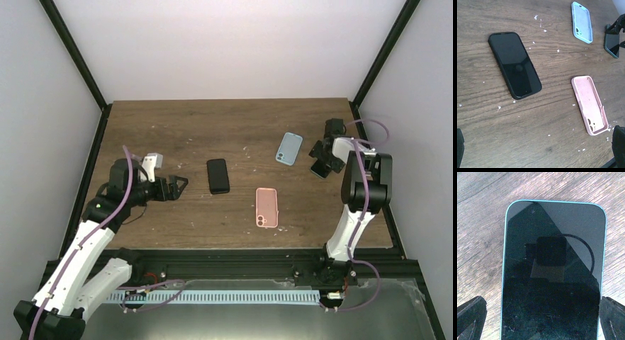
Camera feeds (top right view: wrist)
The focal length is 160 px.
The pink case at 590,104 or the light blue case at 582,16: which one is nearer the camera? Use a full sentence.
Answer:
Checking the pink case at 590,104 against the light blue case at 582,16, the one with less depth is the pink case.
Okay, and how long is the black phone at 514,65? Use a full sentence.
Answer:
The true length of the black phone at 514,65, not its pixel size, is 15.3 cm.
